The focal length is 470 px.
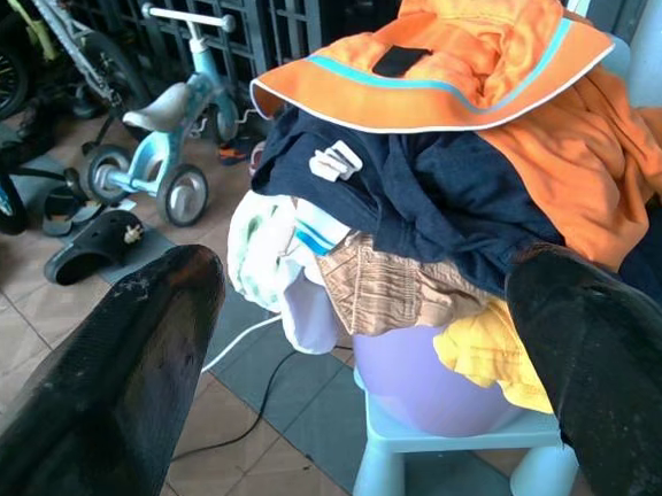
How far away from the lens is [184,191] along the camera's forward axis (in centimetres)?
125.8

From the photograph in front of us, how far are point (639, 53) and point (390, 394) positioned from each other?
784 millimetres

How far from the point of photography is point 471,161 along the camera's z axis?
31.2cm

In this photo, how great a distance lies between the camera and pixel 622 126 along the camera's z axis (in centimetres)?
33.0

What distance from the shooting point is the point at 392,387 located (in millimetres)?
559

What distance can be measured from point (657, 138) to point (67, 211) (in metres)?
1.448

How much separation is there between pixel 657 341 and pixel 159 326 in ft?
0.229

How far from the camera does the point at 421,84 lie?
0.337 meters

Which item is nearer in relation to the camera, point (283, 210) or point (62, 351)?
point (62, 351)

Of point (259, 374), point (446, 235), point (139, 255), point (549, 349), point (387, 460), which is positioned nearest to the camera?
point (549, 349)

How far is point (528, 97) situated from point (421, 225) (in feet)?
0.374

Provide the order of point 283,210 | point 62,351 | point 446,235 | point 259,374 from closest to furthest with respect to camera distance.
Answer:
point 62,351 < point 446,235 < point 283,210 < point 259,374

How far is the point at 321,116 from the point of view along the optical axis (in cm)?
37.6

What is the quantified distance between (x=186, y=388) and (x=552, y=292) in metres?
0.067

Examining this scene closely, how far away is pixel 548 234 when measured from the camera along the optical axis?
0.304 m

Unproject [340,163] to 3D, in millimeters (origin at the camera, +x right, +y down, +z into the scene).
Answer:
(7, -63, 349)

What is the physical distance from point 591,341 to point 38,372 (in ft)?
0.257

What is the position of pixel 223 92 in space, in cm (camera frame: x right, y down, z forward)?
(-33.1, -48.0, 144.4)

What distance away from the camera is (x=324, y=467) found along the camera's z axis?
87.5 centimetres

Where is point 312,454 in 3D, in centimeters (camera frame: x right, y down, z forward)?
(-3.6, 39.1, 89.0)

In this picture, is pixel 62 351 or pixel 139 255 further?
pixel 139 255

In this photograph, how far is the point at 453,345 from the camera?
339mm

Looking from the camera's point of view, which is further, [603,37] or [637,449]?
[603,37]
